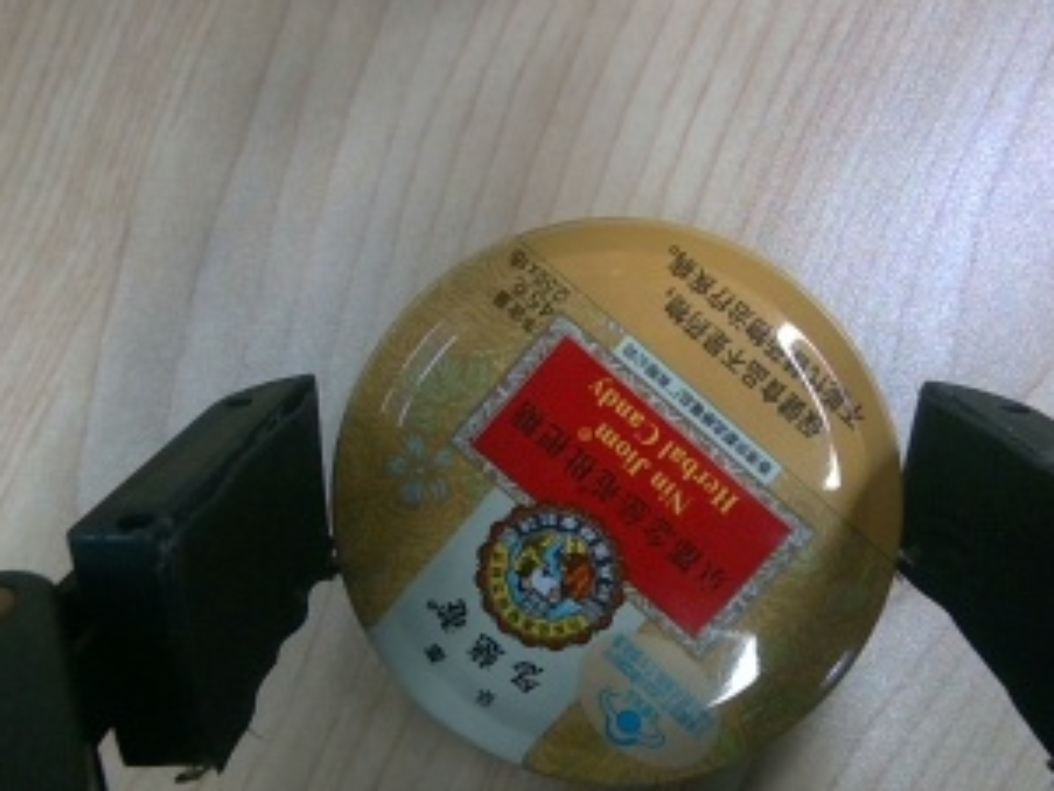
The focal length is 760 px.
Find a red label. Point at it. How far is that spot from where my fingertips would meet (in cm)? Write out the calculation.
Where the fingertips would meet: pixel (607, 449), depth: about 11.4 cm
Red label: pixel (576, 439), depth: about 8.2 cm
Ahead = object depth - fingertip depth = 8.2 - 11.4 = -3.2 cm
Right of the fingertips: about -0.6 cm
Down from the fingertips: about -0.3 cm
Total distance = sqrt(ahead^2 + right^2 + down^2) = sqrt((-3.2)^2 + (-0.6)^2 + (-0.3)^2) = 3.3 cm
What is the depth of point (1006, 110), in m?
0.11
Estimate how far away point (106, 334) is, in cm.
12.3
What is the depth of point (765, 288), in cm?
8.1
